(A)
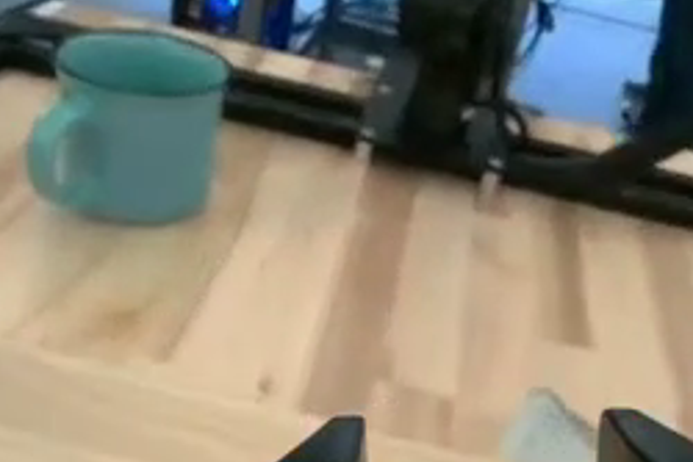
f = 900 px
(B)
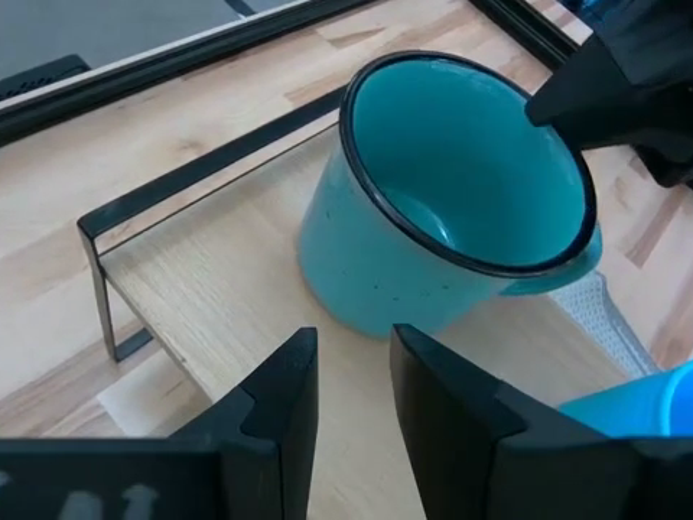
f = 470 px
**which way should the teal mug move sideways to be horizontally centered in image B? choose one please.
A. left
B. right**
A

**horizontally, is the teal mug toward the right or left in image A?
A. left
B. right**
A

